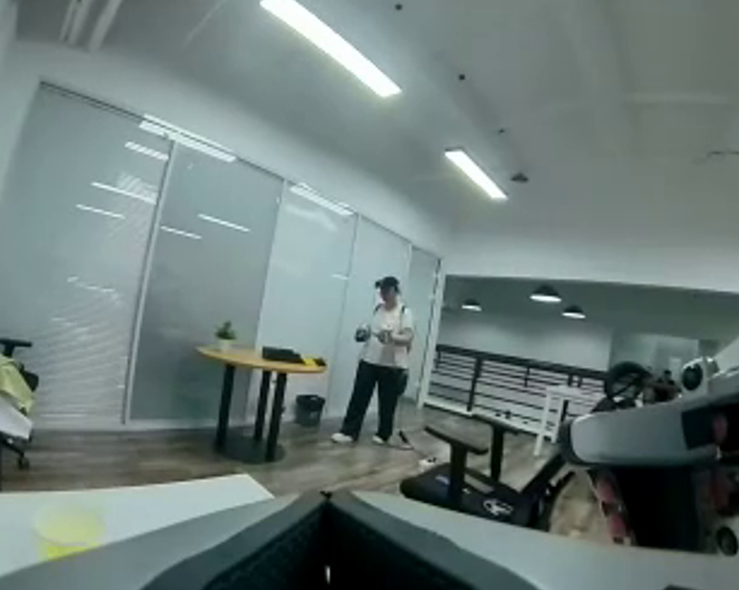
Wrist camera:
Work out how far the point at (576, 360) is from the camera's viewpoint. (in feet) A rough figure will do. Digits only.
Answer: 18
Is the point at (253, 114) less than 13 feet out from the lens?
Answer: Yes.
nearer the camera? the point at (362, 143) or the point at (140, 263)
Answer: point at (140, 263)
How far away does the point at (492, 160) sit from the point where this was shot, in feet? A rough figure will do. Digits only.
Answer: 14
